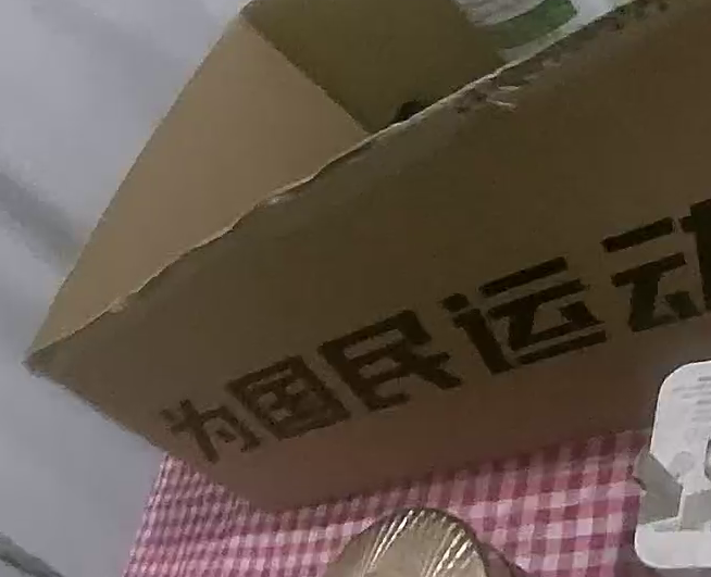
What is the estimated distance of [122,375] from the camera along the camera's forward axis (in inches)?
9.31

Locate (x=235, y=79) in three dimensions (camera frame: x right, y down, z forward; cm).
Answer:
(-5.6, -9.6, 36.2)

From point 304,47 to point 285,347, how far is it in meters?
0.22

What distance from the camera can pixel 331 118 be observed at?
399mm

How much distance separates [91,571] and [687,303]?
3.670 ft

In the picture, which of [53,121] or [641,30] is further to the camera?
[53,121]

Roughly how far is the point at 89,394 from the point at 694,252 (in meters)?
0.19

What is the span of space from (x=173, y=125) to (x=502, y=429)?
19.1 centimetres

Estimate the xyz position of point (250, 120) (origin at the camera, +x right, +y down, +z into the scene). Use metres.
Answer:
(-0.048, -0.076, 0.359)

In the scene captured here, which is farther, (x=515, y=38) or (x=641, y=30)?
(x=515, y=38)

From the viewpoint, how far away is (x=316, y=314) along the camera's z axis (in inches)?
7.74

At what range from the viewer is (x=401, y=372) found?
208mm

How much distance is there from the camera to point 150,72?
1358 millimetres

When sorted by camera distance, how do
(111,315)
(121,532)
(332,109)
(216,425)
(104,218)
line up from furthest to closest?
(121,532)
(332,109)
(104,218)
(216,425)
(111,315)

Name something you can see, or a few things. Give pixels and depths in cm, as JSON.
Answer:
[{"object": "box", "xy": [701, 192], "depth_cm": 14.3}]

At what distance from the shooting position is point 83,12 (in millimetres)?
1293

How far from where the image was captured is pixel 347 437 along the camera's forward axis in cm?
24.1

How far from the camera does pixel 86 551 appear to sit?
3.633 ft
